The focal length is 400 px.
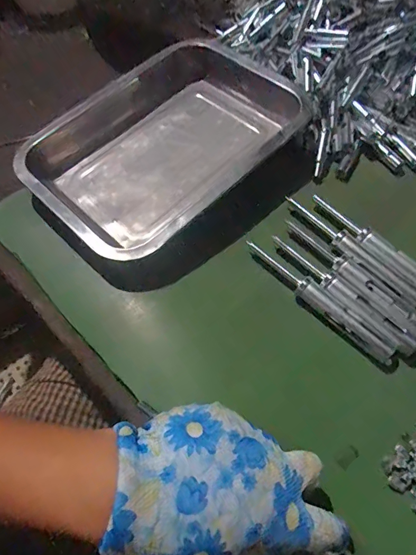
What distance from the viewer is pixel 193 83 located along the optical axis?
0.45 metres

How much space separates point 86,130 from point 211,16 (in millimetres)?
251

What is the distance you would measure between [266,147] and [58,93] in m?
0.41

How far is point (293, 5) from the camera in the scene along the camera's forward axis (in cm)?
45.8

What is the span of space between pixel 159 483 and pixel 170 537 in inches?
1.00

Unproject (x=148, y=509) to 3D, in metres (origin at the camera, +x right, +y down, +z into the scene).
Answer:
(-0.030, 0.115, 0.193)

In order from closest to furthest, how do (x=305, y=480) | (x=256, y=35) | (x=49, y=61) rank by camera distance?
(x=305, y=480) → (x=256, y=35) → (x=49, y=61)

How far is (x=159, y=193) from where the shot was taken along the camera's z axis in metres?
0.40

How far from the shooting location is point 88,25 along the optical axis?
52.1 cm

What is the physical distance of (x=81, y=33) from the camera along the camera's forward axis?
0.54 meters

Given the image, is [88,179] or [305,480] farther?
[88,179]

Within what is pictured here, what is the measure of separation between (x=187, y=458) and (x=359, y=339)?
17.2cm

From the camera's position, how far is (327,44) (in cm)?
43.2

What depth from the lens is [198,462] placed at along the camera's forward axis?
209 mm

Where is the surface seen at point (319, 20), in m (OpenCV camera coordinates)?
(0.120, -0.277, 0.444)

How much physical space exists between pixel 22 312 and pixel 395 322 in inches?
32.53

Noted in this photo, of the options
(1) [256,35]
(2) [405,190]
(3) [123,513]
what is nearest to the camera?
(3) [123,513]

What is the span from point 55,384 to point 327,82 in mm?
437

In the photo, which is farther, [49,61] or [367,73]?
[49,61]

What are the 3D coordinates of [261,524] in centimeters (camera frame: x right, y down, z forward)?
(2.7, 12.6, 19.8)

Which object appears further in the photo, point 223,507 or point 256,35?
point 256,35

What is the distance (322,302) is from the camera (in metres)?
0.32

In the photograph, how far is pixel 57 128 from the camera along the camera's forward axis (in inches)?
16.27
